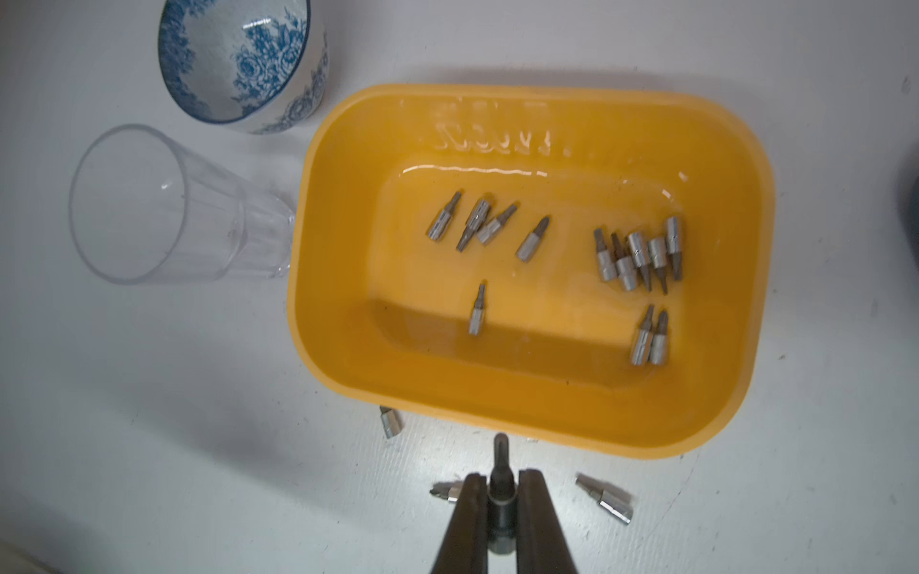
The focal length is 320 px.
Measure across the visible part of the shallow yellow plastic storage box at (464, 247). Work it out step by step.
Real size ≈ 24.1 cm
Opposite edges: (296, 224), (765, 290)
Size in the image = sqrt((765 - 296)^2 + (290 - 224)^2) = 474 px
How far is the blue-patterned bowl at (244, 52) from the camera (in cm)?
22.5
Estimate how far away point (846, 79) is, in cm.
20.0
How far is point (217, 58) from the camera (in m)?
0.244
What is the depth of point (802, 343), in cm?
20.0
